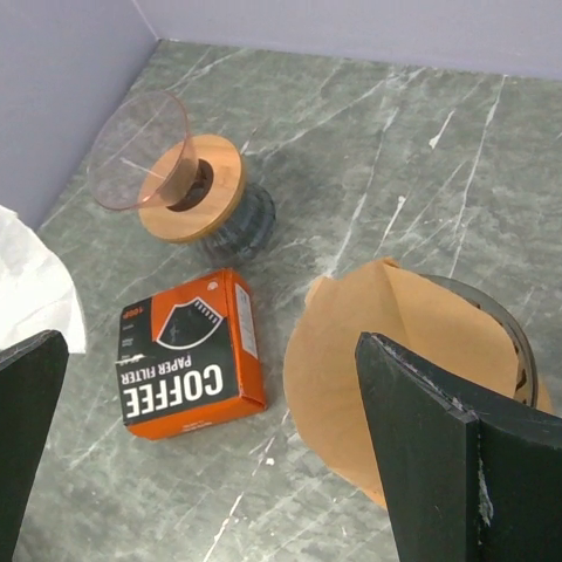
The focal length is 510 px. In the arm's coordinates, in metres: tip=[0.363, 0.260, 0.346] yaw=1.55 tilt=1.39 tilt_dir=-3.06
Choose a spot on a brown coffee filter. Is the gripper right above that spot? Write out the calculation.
Brown coffee filter: at (384, 301)
Spot straight below the gripper: (421, 475)
Offset right in the picture ≈ 0.028 m (measured parallel to the ground, though from here the point appears left of the landing spot)
Offset up in the picture ≈ 0.062 m
Picture right, in the arm's axes = (cos(yaw), sin(yaw)) = (cos(1.55), sin(1.55)) = (0.021, 1.000)
Picture up, in the arm's axes = (-sin(yaw), cos(yaw)) = (-1.000, 0.021)
Move = offset right * picture right + offset up * picture up = 0.028 * (0.021, 1.000) + 0.062 * (-1.000, 0.021) = (-0.061, 0.029) m
Goal = tip + move = (0.363, 0.260) + (-0.061, 0.029) = (0.302, 0.289) m
Distance to move = sqrt((-0.061)^2 + 0.029^2) = 0.068 m
Lined up (within 0.02 m)? 0.068 >= 0.02, so no
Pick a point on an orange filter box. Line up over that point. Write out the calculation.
Orange filter box: at (189, 369)
Spot straight below the gripper: (421, 475)
Offset right in the picture ≈ -0.187 m
Offset up in the picture ≈ 0.099 m
Picture right, in the arm's axes = (cos(yaw), sin(yaw)) = (cos(1.55), sin(1.55)) = (0.021, 1.000)
Picture up, in the arm's axes = (-sin(yaw), cos(yaw)) = (-1.000, 0.021)
Move = offset right * picture right + offset up * picture up = -0.187 * (0.021, 1.000) + 0.099 * (-1.000, 0.021) = (-0.103, -0.185) m
Goal = tip + move = (0.363, 0.260) + (-0.103, -0.185) = (0.260, 0.075) m
Distance to move = sqrt((-0.103)^2 + (-0.185)^2) = 0.212 m
Lined up to begin with (within 0.02 m)? 0.212 >= 0.02, so no
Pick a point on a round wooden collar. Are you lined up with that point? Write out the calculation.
Round wooden collar: at (178, 227)
Spot straight below the gripper: (421, 475)
Offset right in the picture ≈ -0.169 m
Offset up in the picture ≈ 0.222 m
Picture right, in the arm's axes = (cos(yaw), sin(yaw)) = (cos(1.55), sin(1.55)) = (0.021, 1.000)
Picture up, in the arm's axes = (-sin(yaw), cos(yaw)) = (-1.000, 0.021)
Move = offset right * picture right + offset up * picture up = -0.169 * (0.021, 1.000) + 0.222 * (-1.000, 0.021) = (-0.226, -0.164) m
Goal = tip + move = (0.363, 0.260) + (-0.226, -0.164) = (0.137, 0.096) m
Distance to move = sqrt((-0.226)^2 + (-0.164)^2) = 0.279 m
Lined up (within 0.02 m)? 0.279 >= 0.02, so no
